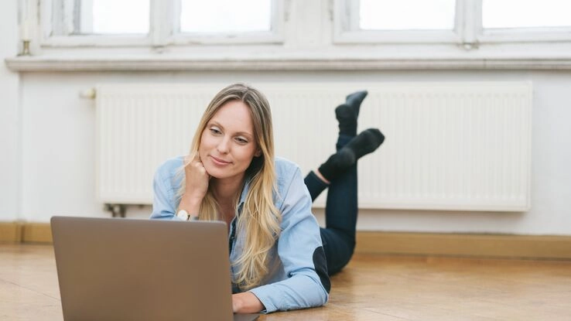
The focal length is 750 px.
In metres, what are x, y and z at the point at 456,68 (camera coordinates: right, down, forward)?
(0.72, -0.39, 3.18)

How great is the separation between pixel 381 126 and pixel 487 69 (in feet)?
1.65

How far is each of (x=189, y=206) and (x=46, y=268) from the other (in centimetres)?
115

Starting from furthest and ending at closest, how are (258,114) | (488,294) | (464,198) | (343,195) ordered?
1. (464,198)
2. (343,195)
3. (488,294)
4. (258,114)

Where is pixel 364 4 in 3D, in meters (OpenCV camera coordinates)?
(0.35, -0.69, 3.33)

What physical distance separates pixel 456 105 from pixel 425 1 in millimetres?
510

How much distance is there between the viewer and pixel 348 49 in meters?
3.28

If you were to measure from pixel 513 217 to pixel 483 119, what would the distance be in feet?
1.45

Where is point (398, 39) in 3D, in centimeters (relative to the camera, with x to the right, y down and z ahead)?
(49, -52, 326)

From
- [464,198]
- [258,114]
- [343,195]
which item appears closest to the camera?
[258,114]

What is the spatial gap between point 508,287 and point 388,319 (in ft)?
2.43

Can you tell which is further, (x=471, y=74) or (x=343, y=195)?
(x=471, y=74)

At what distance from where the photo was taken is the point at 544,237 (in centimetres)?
314

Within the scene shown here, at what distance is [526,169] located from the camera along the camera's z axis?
3078 mm

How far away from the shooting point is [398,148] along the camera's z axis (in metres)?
3.19

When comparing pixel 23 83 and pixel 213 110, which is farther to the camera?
pixel 23 83

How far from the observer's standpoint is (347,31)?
3316 mm

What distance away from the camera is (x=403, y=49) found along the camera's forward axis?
3256mm

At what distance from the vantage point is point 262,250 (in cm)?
177

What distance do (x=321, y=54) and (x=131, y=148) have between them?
941mm

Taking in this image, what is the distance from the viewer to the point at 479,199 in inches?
122

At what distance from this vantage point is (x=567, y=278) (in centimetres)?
264
